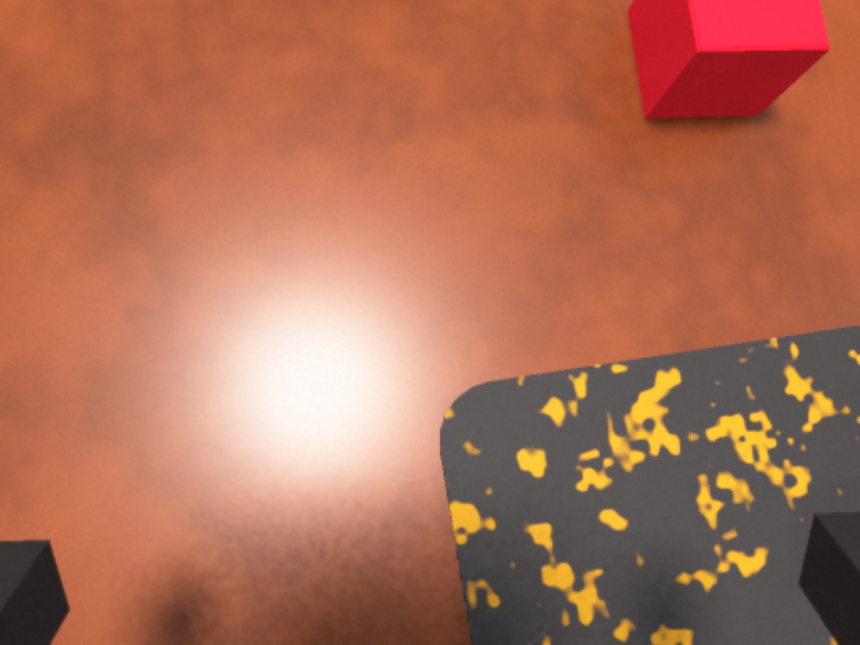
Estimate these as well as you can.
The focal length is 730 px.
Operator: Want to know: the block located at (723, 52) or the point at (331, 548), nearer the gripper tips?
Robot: The point at (331, 548)
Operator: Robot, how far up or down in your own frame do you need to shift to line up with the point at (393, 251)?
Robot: Up: 0.6 centimeters
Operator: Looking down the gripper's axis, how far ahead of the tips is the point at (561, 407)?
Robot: 9.1 centimeters
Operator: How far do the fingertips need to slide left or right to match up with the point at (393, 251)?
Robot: Left: 0.8 centimeters
